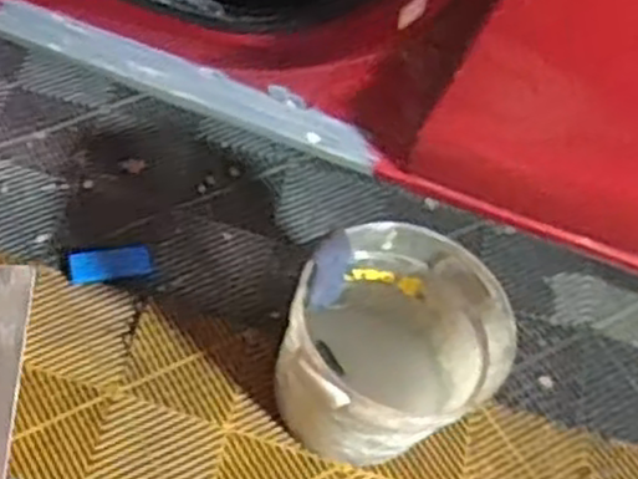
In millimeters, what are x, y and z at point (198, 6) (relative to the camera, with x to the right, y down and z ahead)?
(-191, -363, 1418)

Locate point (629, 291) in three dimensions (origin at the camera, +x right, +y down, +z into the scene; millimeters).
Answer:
(518, 93, 1730)

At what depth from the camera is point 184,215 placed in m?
1.624

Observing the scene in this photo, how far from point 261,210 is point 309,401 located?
0.415 metres

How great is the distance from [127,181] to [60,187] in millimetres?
124

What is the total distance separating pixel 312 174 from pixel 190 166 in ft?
0.750

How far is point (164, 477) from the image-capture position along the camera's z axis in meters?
1.414

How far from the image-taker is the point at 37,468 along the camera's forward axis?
1355mm

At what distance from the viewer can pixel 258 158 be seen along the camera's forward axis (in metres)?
1.747

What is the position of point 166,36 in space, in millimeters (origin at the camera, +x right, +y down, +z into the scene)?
(-248, -327, 1454)

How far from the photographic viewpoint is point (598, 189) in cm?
153.3

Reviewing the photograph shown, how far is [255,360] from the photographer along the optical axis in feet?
5.049

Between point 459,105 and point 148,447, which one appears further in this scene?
point 459,105

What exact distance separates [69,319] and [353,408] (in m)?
0.530

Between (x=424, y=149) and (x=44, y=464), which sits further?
(x=424, y=149)

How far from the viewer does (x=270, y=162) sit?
68.58 inches

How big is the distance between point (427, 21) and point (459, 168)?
0.431 meters

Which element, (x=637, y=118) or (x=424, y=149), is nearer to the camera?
(x=637, y=118)

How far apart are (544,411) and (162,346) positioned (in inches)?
25.42

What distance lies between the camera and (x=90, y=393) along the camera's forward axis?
1.446 meters

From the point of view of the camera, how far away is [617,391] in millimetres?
1659
